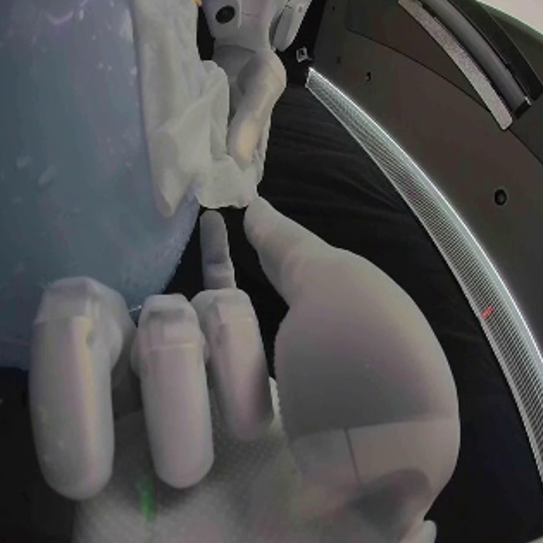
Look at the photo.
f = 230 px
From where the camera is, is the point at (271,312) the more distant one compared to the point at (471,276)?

No.

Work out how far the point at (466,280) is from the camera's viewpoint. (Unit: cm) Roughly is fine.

About 114 cm.

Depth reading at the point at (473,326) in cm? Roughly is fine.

About 106 cm.

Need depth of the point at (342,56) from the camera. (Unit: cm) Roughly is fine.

About 184 cm.

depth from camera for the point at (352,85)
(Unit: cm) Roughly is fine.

About 179 cm.

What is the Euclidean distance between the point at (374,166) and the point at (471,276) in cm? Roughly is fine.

About 98 cm.

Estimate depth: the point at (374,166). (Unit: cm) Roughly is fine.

About 168 cm.

